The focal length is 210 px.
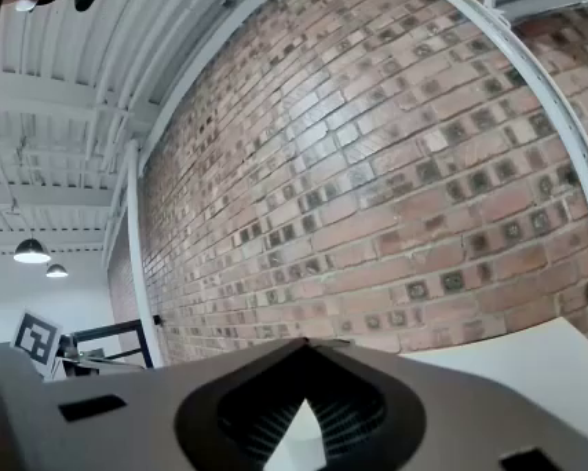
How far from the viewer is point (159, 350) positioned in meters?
1.314

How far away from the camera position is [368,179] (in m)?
0.486

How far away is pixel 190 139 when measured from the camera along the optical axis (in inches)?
43.56

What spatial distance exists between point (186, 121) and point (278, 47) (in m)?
0.795

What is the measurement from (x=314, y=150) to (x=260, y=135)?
263 mm

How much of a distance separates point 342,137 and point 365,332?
527mm

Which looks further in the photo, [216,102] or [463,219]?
[216,102]

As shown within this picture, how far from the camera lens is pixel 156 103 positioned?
1.807m

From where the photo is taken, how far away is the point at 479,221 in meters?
0.334

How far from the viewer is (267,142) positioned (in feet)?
2.309

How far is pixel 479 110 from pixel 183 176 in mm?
1350

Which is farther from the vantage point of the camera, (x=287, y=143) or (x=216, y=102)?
(x=216, y=102)

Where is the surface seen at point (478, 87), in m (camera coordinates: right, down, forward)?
(0.406, -0.335, 0.305)

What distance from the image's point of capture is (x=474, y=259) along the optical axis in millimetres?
342

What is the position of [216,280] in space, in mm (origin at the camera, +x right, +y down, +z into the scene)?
(-354, 204, 919)

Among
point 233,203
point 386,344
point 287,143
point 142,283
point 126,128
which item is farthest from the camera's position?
point 126,128

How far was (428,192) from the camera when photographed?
0.399m

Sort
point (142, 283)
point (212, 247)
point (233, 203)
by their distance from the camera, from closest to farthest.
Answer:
point (233, 203) < point (212, 247) < point (142, 283)

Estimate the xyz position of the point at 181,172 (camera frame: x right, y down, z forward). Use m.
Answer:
(-0.699, -0.385, 1.182)

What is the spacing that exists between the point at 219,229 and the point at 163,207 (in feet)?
2.699

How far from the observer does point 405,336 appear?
1.408 ft

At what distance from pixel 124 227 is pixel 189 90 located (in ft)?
7.911

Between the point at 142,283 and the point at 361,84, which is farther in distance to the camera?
the point at 142,283
